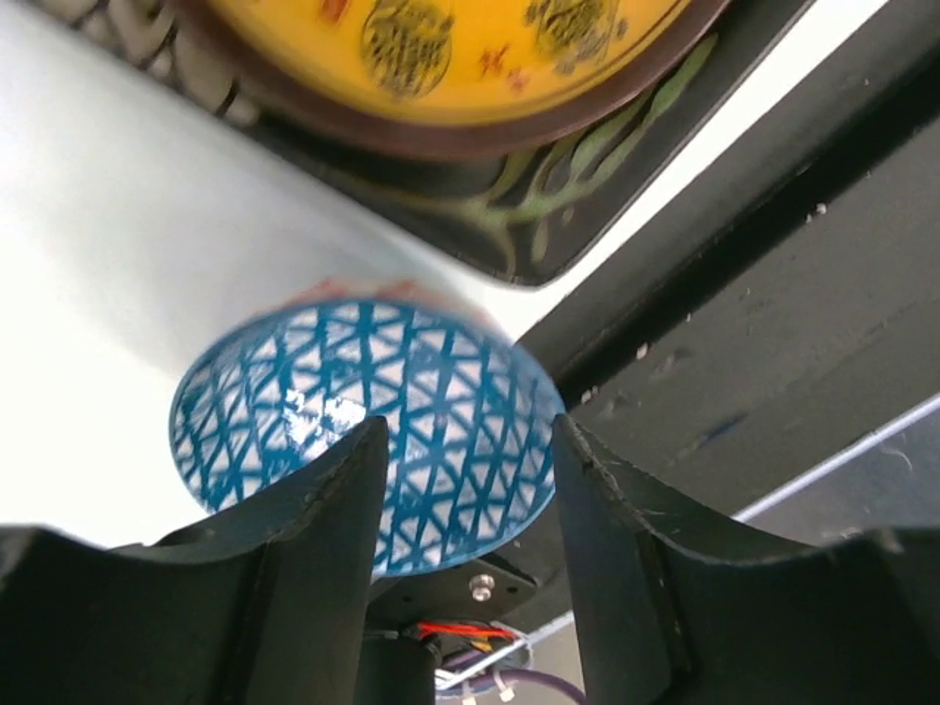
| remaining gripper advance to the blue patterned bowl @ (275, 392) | 0.03 metres |
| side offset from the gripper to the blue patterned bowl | 0.07 metres to the left |
